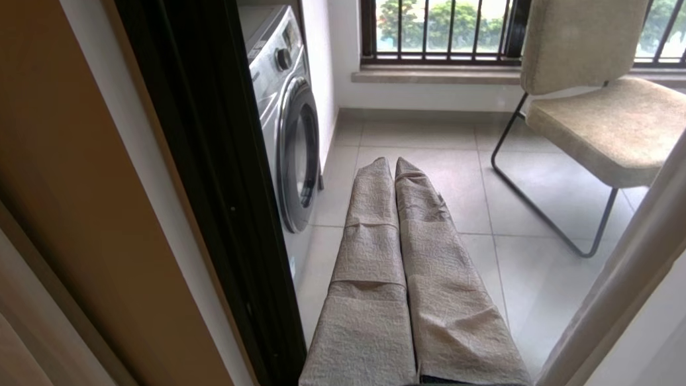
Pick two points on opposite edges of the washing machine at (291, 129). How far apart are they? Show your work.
Actual size ≈ 80.7 cm
Edges: (267, 6), (311, 233)
Apparent size = √((311 - 267)² + (233 - 6)²) = 231 px
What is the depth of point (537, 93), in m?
1.646
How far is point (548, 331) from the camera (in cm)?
135.5
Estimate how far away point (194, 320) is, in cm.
79.1
